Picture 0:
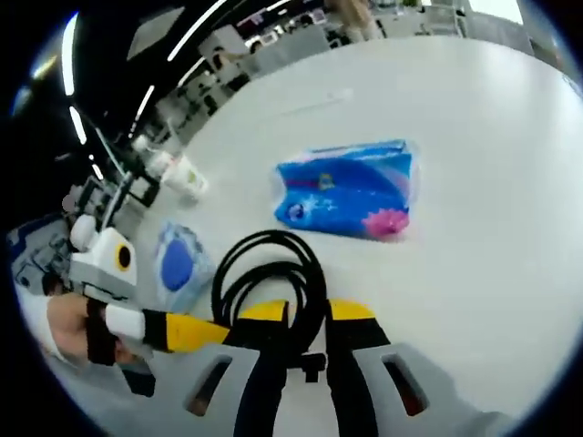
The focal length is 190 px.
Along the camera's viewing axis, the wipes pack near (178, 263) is 245 mm out.
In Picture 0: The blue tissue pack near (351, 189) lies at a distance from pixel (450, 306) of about 129 mm.
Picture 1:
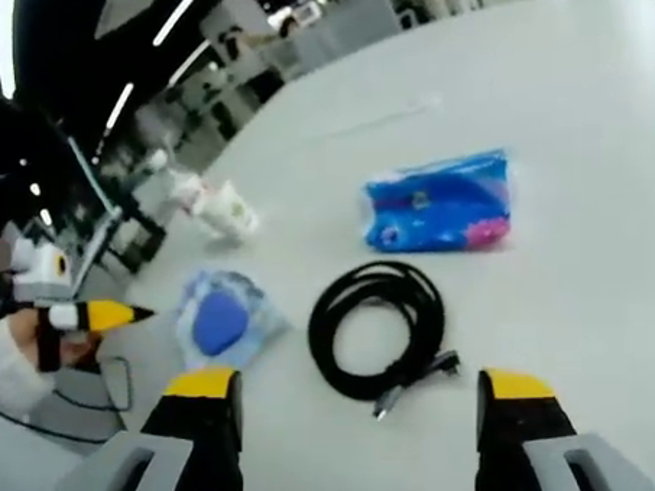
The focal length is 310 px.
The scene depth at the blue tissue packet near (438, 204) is 249 mm.
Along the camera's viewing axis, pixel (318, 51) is 1042 mm out.
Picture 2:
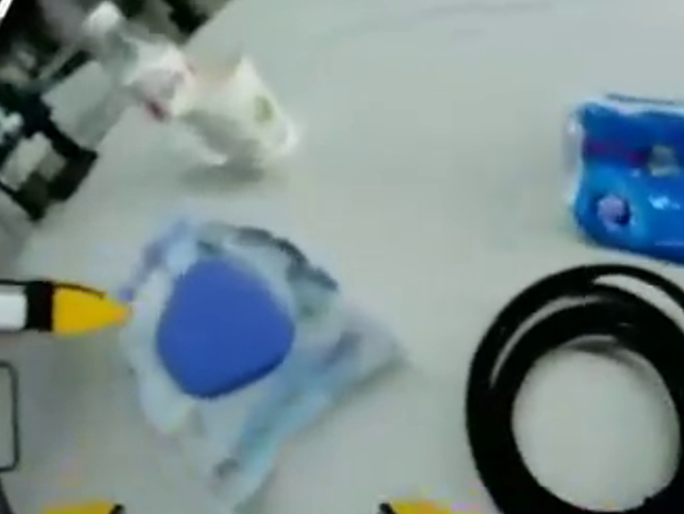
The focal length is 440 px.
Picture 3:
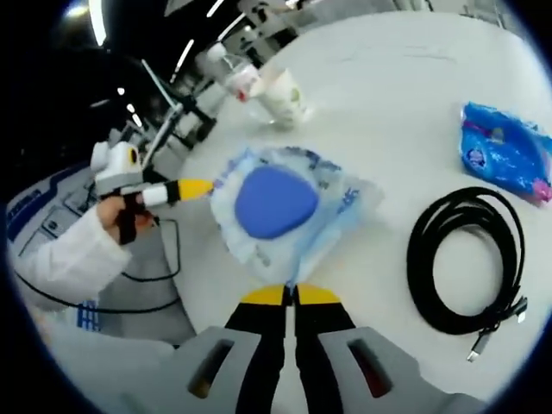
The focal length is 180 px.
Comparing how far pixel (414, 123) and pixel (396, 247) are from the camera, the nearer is pixel (396, 247).
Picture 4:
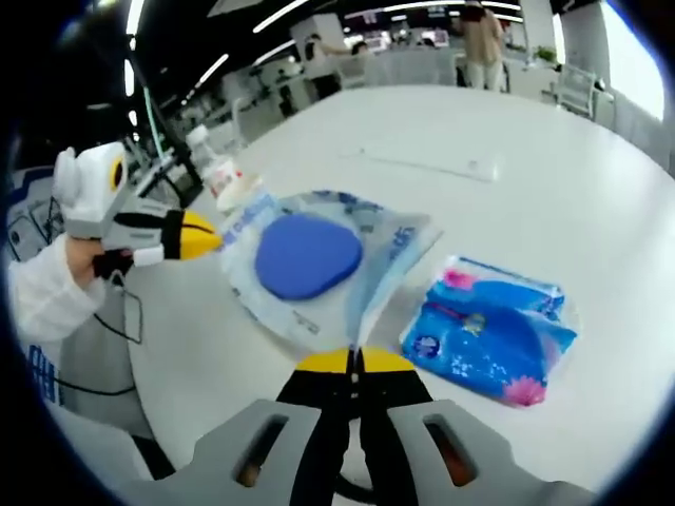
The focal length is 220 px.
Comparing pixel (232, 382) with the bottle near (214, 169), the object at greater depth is the bottle near (214, 169).
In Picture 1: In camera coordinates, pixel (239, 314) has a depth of 318 mm.
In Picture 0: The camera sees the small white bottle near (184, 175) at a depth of 293 mm.
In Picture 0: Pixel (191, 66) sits 2923 mm from the camera.
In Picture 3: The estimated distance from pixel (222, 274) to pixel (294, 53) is 728 mm.
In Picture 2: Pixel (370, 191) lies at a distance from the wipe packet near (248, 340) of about 114 mm.
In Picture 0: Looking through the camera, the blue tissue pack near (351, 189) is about 170 mm away.
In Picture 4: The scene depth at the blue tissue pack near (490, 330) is 135 mm.
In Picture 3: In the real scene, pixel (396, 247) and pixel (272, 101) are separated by 222 mm, point to point.
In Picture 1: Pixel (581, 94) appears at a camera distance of 226 mm.
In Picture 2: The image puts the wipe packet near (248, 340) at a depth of 226 mm.
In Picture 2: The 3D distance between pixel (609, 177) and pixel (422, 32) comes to 244 mm.
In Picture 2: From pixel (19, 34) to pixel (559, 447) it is 5215 mm.
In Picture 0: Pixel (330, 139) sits 242 mm from the camera.
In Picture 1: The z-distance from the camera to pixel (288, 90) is 1022 mm.
